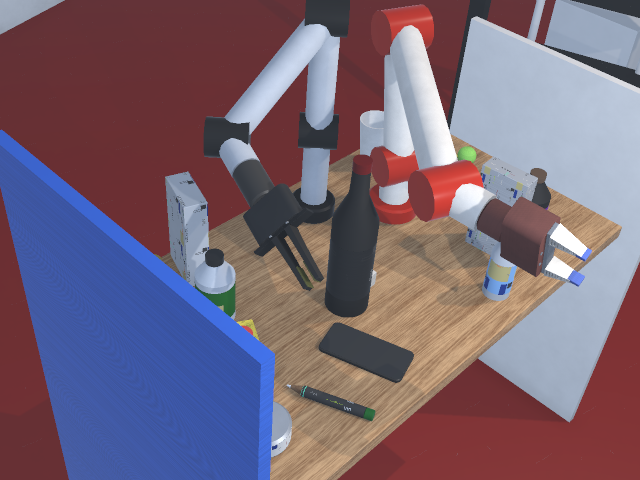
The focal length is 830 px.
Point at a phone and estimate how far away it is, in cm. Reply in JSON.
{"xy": [366, 352], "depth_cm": 134.7}
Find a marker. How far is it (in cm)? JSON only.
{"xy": [334, 402], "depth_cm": 125.7}
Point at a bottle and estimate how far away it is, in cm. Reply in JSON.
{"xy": [498, 276], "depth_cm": 143.4}
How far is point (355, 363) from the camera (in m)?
1.329
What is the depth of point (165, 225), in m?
2.756
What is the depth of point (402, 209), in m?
1.595
